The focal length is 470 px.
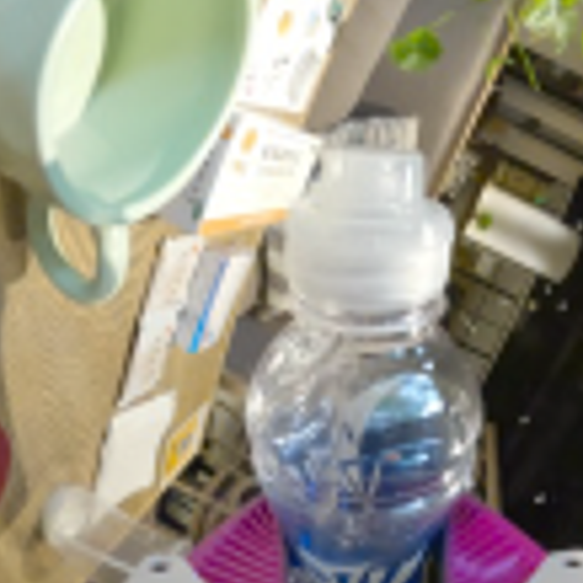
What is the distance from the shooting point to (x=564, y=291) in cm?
487.4

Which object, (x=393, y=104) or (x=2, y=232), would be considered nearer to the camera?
(x=2, y=232)

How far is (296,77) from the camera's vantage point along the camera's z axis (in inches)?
15.39

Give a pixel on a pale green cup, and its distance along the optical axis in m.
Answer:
[98,61], 0.178 m

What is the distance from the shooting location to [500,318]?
234.09 inches

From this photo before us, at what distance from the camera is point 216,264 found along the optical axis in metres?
0.396

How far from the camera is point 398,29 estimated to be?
1175 millimetres

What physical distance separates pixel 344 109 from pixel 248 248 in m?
0.882

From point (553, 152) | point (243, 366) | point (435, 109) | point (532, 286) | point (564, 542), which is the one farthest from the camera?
point (532, 286)

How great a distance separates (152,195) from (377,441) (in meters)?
0.116

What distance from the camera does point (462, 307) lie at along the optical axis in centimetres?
608.5

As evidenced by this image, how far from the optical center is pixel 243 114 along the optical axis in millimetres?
244

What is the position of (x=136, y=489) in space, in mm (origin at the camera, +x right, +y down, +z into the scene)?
(-182, 217, 472)

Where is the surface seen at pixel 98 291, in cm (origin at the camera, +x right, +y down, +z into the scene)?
(-7.9, -0.1, 18.0)

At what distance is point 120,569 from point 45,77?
0.315 meters

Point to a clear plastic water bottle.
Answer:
[355, 435]

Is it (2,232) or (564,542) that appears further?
(564,542)

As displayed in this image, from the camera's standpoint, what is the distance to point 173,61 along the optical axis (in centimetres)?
17.1

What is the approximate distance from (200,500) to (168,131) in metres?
2.657
